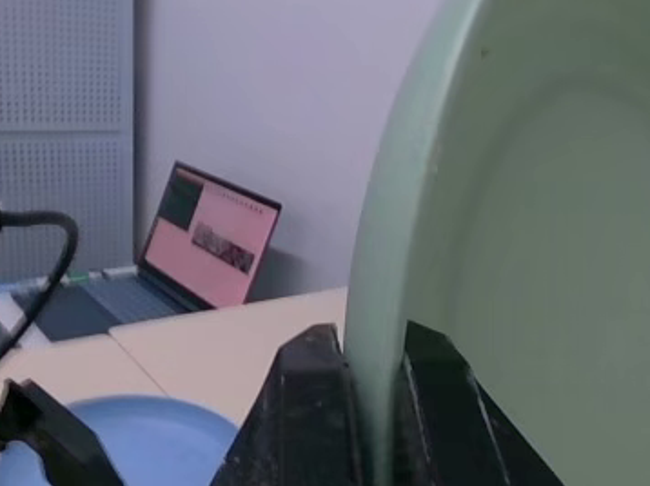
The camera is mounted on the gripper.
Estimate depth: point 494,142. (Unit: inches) It's about 4.9 in away.
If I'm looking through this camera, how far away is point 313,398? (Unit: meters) The depth is 0.072 m.
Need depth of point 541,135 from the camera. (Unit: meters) Roughly 0.136 m.
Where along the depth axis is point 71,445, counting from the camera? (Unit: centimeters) Approximately 22.5 cm.
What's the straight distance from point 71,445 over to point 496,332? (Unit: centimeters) roughly 15.7 cm
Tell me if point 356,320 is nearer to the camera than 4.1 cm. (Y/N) N
